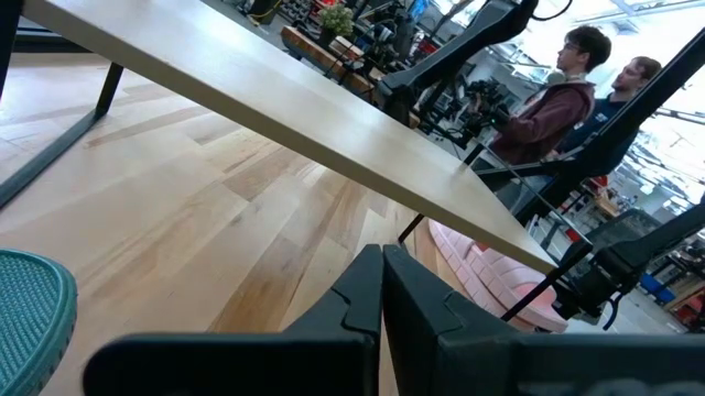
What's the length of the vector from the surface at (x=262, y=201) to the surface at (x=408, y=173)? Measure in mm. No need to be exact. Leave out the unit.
204

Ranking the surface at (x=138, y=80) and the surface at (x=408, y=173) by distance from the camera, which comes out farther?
surface at (x=138, y=80)

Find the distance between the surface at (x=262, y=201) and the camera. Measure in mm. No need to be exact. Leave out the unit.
412

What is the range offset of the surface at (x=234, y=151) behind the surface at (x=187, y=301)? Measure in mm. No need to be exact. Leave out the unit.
207

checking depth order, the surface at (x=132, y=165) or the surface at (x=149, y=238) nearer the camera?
surface at (x=149, y=238)

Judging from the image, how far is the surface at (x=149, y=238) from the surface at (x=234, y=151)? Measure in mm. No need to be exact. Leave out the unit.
206

